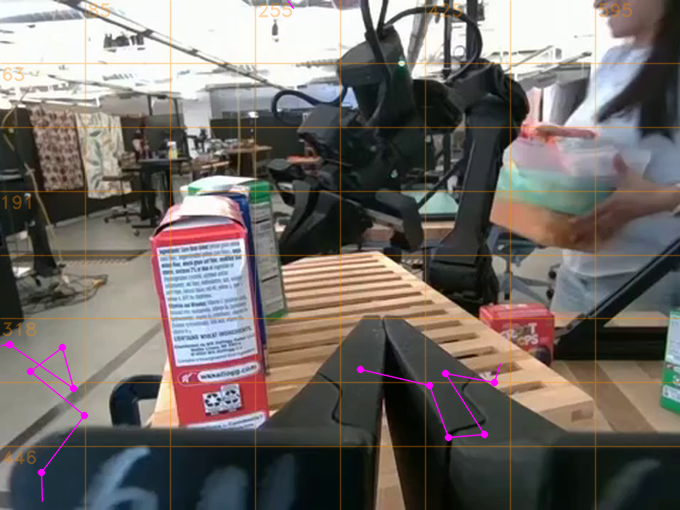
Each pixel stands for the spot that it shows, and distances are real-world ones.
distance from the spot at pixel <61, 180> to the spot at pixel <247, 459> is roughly 5.707 m
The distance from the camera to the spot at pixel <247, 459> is 0.035 m.
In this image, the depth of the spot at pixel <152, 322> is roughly 3.177 m.
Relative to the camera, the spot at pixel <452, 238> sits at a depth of 0.642 m.
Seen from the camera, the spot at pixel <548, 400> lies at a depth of 0.266 m.
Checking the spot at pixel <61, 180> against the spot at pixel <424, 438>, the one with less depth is the spot at pixel <424, 438>.
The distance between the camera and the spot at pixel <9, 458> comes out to 1.840 m.
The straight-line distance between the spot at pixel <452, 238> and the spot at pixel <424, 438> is 0.592 m.
